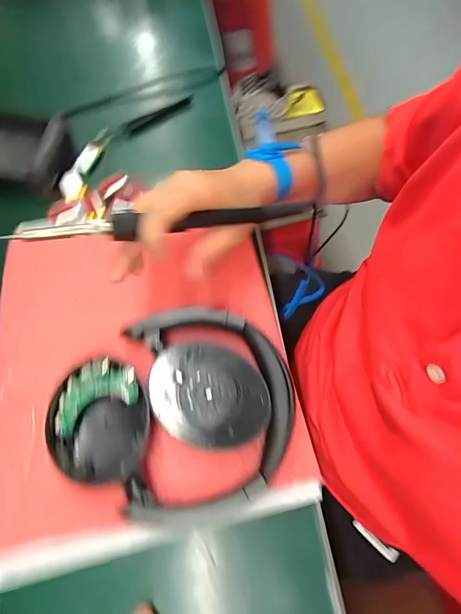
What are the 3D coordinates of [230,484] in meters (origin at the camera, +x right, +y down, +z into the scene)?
(0.000, 0.124, 0.287)

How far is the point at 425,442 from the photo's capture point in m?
0.265

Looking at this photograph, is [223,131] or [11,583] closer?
[11,583]

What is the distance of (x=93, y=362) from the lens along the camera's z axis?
0.313 metres

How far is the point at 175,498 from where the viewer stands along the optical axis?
282 millimetres

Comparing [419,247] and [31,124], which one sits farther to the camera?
[31,124]

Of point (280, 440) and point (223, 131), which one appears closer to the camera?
point (280, 440)

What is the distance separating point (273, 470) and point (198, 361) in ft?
0.299

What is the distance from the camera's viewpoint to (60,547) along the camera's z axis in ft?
0.936

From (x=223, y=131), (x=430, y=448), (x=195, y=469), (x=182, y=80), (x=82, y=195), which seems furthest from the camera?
(x=223, y=131)

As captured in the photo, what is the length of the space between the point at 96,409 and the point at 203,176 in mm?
194

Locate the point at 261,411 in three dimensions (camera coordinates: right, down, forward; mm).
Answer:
(23, 75, 293)

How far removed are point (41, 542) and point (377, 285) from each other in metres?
0.310

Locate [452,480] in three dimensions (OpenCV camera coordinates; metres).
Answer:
(0.136, 0.106, 0.246)

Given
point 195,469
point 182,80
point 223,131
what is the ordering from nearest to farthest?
point 195,469 < point 182,80 < point 223,131

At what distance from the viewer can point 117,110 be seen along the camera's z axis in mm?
477

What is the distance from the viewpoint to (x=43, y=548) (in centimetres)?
28.5

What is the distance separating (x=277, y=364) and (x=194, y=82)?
0.378 meters

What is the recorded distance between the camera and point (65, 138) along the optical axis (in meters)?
0.414

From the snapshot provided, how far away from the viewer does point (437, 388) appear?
25.2 cm

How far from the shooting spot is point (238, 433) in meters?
0.285

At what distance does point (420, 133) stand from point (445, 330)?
0.161 metres

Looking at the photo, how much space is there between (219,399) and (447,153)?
0.234m
